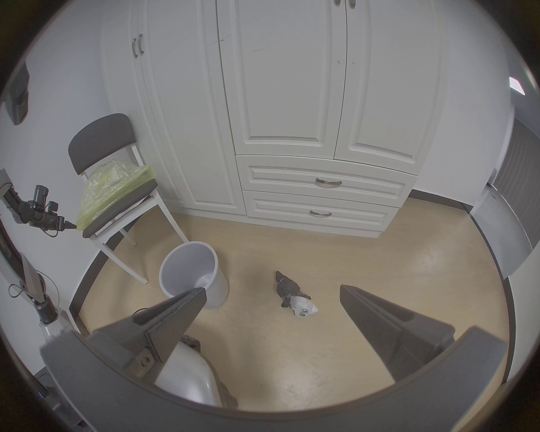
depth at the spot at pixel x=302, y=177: 59.0 centimeters.
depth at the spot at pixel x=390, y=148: 41.3 centimeters.
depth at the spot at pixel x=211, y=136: 53.5 centimeters.
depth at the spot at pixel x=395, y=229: 80.1 centimeters.
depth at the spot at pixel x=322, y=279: 62.8 centimeters.
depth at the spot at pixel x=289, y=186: 63.6 centimeters.
